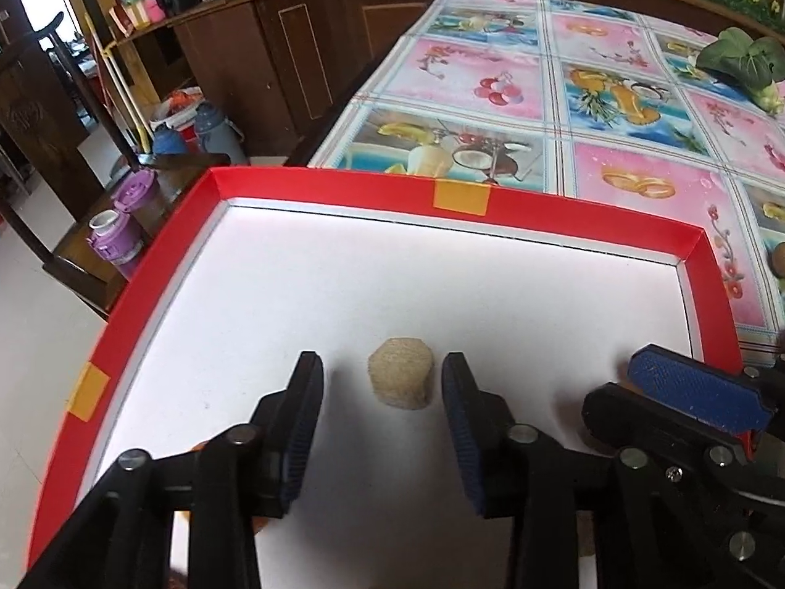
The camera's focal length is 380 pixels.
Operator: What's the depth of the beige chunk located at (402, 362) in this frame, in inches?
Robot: Roughly 5 inches.
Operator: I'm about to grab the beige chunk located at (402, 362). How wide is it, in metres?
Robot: roughly 0.02 metres
